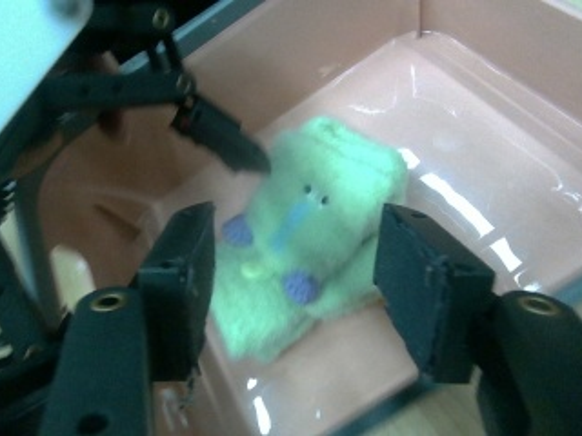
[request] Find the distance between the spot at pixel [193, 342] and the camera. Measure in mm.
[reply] 75 millimeters
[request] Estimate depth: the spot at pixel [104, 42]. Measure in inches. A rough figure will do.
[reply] 5 inches
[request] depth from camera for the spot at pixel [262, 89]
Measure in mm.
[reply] 243 millimeters
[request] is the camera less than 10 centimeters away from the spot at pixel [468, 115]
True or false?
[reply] False
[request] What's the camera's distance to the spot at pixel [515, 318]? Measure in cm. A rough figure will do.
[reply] 7 centimeters
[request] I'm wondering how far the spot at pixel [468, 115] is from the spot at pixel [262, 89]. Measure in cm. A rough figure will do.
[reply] 12 centimeters
